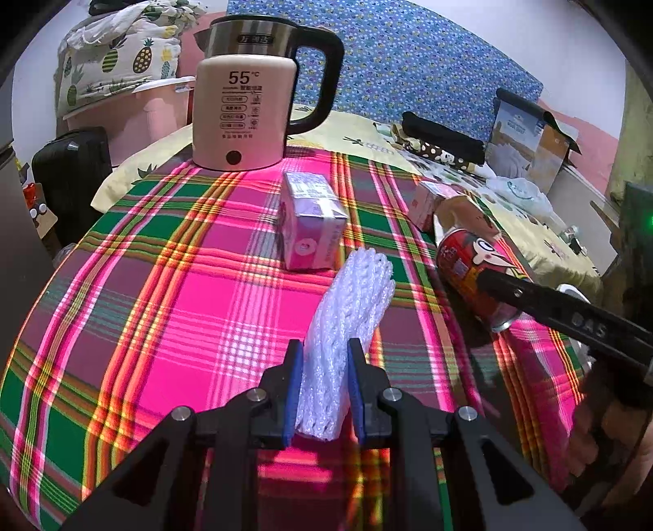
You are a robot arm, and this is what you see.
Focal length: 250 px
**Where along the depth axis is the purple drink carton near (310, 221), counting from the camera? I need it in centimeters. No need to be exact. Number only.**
16

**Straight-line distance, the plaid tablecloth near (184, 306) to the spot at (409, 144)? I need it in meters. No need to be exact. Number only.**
1.08

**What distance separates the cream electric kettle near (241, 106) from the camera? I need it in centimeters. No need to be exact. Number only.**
23

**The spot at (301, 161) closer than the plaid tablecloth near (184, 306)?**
No.

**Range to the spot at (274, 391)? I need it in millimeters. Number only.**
81

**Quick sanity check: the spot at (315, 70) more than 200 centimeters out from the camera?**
No.

